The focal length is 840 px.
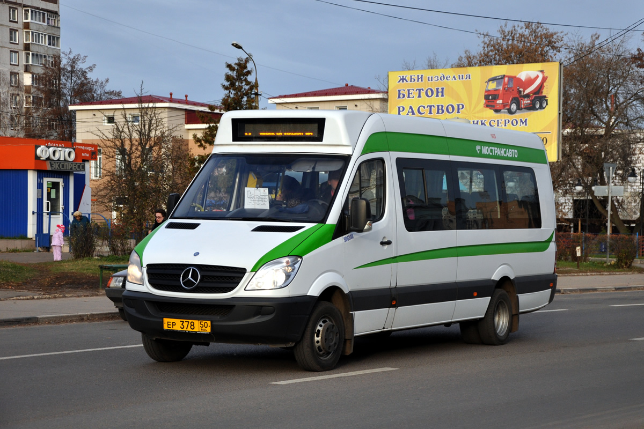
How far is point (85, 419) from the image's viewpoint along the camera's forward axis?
6.31 meters

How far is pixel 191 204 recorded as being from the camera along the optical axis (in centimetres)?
902

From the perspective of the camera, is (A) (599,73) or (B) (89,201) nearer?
(B) (89,201)

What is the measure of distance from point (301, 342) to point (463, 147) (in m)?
4.00

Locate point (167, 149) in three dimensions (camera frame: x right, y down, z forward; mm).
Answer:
(-5457, -2287, 29672)

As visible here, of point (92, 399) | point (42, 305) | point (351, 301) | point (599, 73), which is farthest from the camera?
point (599, 73)

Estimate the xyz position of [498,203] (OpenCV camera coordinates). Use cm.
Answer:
(237, -15, 1129)

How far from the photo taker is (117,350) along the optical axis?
995 cm

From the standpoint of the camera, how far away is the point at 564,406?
7258mm

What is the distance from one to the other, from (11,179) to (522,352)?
30308 millimetres

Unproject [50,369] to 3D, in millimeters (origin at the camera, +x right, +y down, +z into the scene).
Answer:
(-2779, 1583, 8578)

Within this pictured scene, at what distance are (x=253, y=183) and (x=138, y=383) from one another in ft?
7.77

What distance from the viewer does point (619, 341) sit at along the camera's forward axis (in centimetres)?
1176

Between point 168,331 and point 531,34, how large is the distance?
47261 mm

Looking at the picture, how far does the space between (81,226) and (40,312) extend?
33.5ft

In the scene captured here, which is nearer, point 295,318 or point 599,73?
point 295,318

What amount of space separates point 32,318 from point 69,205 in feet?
86.3

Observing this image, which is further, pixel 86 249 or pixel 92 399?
pixel 86 249

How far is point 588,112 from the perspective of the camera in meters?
49.9

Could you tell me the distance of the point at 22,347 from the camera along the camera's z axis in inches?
402

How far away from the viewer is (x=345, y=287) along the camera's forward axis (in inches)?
334

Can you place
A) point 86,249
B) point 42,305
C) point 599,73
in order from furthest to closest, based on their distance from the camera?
point 599,73, point 86,249, point 42,305

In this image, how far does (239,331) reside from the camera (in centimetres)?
780
